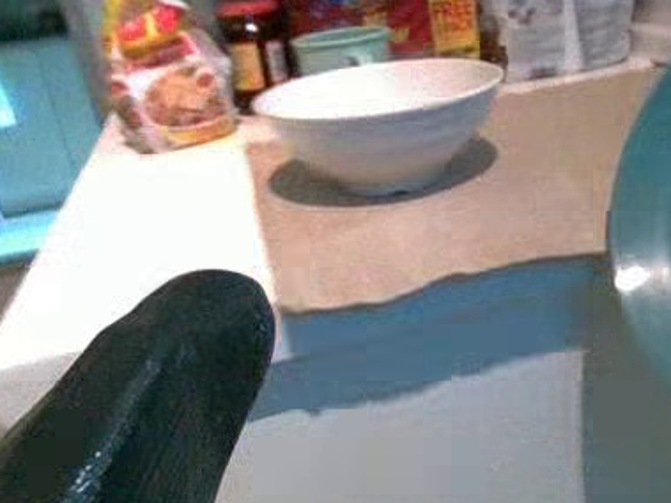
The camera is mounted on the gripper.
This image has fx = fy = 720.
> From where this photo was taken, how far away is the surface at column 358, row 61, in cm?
57 cm
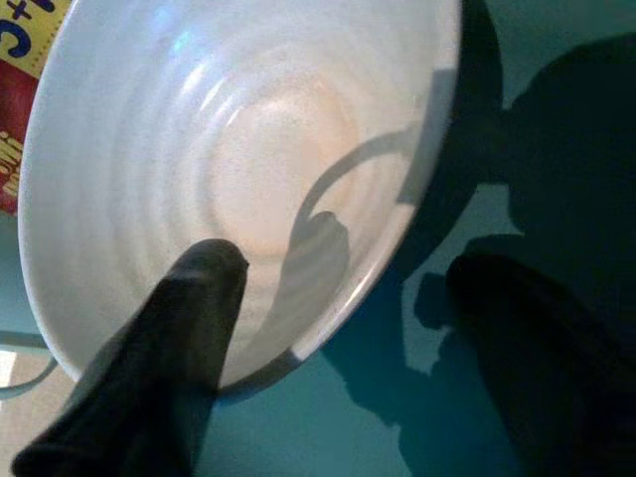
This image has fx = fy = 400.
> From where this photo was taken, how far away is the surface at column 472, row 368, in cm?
10 cm
